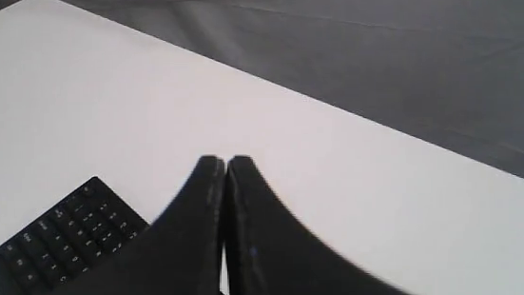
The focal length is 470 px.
Your fingertips get to the keyboard located at (x=87, y=227) if you move the hand 5.5 inches left, 9.9 inches down and 12.7 inches forward.
